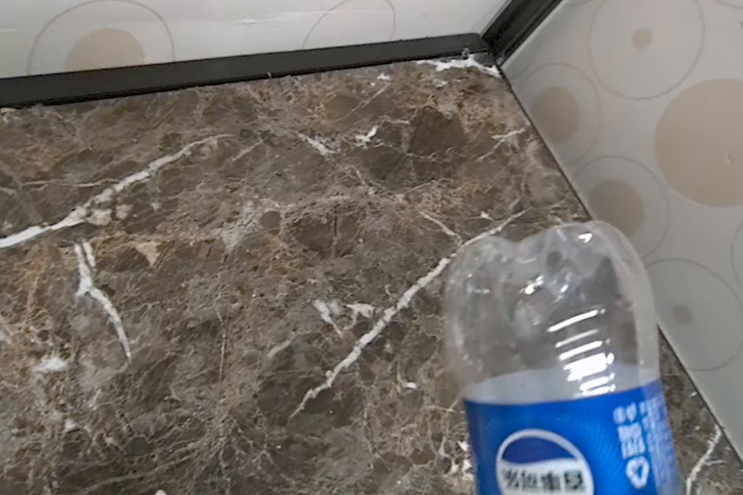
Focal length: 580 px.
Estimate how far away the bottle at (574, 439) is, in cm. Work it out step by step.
True span ≈ 5.6 cm
Edge pixels: (473, 456), (668, 424)
Span in the image = sqrt((668 - 473)^2 + (456 - 424)^2) = 198 px
Distance = focal length * true span / span in the image = 580 * 5.6 / 198 = 16.4 cm
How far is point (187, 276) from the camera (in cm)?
35.4
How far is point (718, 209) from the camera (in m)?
0.52
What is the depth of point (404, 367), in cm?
38.6
